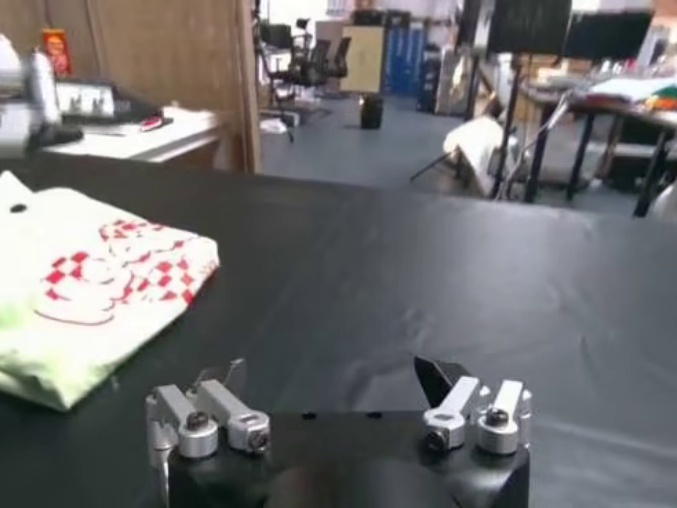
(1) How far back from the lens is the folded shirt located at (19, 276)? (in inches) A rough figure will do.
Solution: ~12 in.
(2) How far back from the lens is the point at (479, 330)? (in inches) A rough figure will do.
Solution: ~15 in.
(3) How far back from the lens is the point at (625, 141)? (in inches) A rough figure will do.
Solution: ~139 in.
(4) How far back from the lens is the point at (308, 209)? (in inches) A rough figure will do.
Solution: ~24 in.
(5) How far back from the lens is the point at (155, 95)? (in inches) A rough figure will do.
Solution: ~61 in.
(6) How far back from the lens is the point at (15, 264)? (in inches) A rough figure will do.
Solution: ~13 in.
